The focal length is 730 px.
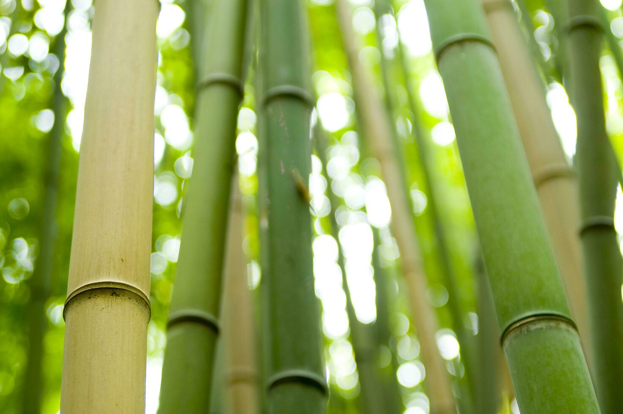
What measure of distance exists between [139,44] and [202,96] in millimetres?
577

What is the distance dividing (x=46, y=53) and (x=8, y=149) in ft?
1.86

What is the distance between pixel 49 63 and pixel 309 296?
2.72m

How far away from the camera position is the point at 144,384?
104cm

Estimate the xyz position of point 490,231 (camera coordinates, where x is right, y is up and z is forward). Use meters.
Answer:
(0.32, -0.04, 1.31)

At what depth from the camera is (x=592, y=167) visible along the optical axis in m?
1.86

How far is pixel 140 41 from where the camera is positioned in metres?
1.33

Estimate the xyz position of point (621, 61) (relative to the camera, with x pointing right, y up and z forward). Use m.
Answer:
(1.10, 0.52, 2.59)

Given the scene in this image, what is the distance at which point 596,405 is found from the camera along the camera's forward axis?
1162mm

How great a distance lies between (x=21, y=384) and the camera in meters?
2.95

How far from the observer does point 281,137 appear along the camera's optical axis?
1.78 meters

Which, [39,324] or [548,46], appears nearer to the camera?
[39,324]

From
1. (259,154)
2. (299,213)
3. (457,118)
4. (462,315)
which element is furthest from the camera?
(462,315)

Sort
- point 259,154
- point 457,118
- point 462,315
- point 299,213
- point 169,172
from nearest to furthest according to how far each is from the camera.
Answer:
point 457,118, point 299,213, point 259,154, point 462,315, point 169,172

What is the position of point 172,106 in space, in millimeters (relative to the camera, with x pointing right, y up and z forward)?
(-835, 604, 4387)

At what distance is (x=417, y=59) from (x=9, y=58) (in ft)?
9.13

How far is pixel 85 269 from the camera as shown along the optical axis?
3.51 ft

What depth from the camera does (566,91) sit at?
2350 mm

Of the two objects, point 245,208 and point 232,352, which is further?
point 245,208

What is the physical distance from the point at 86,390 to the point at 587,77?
1520 millimetres

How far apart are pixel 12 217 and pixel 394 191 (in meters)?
2.01

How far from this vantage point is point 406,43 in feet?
15.5
